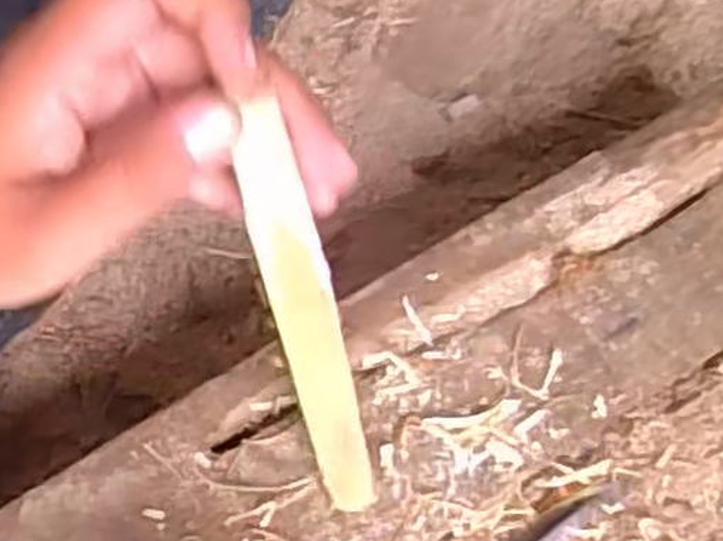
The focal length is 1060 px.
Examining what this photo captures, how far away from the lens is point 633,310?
1.781 feet

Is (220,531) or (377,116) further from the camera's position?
(377,116)

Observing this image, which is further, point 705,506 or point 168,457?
point 705,506

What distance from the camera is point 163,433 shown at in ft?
1.589

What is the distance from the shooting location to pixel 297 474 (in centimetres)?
48.8

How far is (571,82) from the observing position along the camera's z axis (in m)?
0.743

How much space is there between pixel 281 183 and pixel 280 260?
31mm

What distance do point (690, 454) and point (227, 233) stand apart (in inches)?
12.28

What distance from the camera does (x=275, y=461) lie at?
48.8cm

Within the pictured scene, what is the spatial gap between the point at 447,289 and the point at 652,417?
0.577 ft

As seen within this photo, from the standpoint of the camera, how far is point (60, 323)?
0.669 meters

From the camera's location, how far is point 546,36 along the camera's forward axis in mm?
769

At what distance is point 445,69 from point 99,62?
49.1cm

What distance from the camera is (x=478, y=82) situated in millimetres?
742

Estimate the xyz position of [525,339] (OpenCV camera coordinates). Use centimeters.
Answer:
(7.8, 3.4, 52.8)

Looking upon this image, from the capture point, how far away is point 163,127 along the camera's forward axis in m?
0.283

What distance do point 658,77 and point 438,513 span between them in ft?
1.272

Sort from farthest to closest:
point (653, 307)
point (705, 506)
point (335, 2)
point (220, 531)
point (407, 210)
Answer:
point (335, 2) → point (407, 210) → point (705, 506) → point (653, 307) → point (220, 531)

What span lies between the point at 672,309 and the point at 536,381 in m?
0.081

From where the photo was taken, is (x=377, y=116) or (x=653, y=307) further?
(x=377, y=116)

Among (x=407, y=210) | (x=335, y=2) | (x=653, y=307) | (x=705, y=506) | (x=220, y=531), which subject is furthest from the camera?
(x=335, y=2)

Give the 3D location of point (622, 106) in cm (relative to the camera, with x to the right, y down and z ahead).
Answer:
(17.0, -10.7, 73.5)

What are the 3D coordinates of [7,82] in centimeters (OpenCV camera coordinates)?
(-9.8, -5.2, 28.6)
